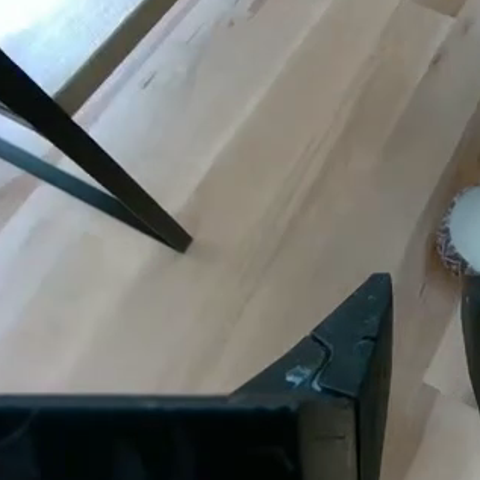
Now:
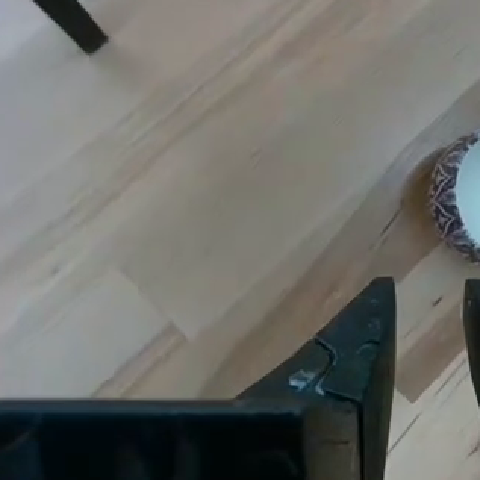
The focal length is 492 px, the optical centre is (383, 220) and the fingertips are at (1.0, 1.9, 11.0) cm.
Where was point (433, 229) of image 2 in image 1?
[452, 278]
